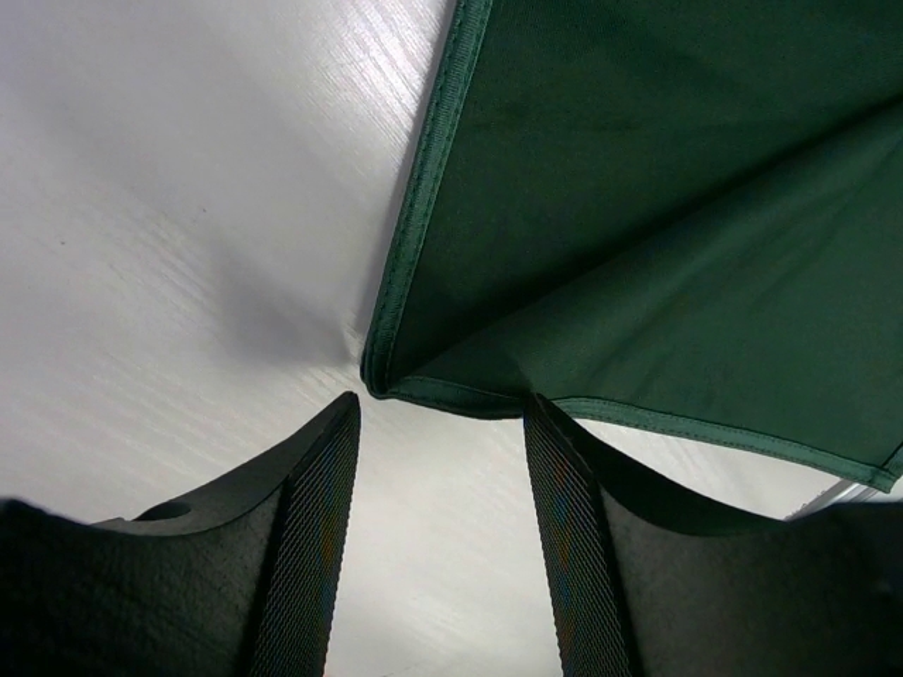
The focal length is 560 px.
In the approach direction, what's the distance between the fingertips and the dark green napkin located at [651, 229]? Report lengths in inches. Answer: 1.9
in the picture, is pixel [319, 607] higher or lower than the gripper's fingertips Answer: lower
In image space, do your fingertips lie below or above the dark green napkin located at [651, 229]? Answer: below
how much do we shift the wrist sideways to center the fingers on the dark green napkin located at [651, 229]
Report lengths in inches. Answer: 2.4 to the right
